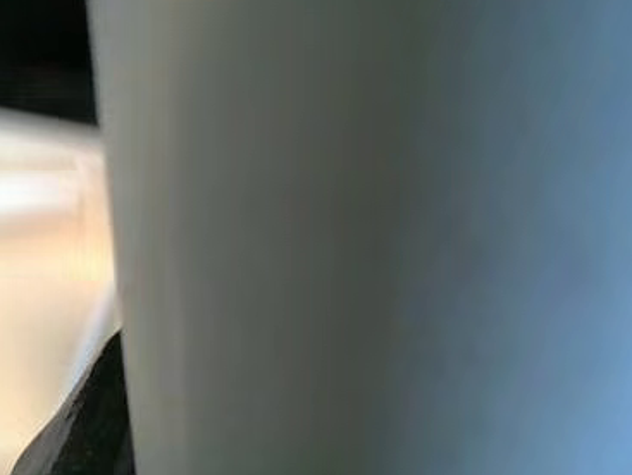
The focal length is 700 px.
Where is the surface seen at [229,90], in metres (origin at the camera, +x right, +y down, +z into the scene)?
(-0.006, -0.011, 0.051)

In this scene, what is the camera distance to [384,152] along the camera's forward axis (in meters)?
0.05

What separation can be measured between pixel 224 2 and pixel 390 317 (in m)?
0.03

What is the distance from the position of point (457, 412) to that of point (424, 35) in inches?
1.13

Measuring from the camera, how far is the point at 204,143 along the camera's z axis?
54 millimetres

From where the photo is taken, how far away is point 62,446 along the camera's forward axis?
6.5cm

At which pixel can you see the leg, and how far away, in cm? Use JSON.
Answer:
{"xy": [417, 236], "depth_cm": 5.0}

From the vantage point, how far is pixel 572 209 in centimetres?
5.0

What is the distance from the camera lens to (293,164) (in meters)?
0.05

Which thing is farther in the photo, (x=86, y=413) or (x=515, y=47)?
(x=86, y=413)

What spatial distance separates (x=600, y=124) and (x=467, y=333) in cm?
1.7

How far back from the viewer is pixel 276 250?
0.05 meters

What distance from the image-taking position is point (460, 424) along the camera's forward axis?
0.06 meters

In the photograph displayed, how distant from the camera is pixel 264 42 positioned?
4.9 cm

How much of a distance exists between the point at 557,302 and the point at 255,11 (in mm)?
30

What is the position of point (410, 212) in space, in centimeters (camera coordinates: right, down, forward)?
(0.7, -0.2, 5.0)
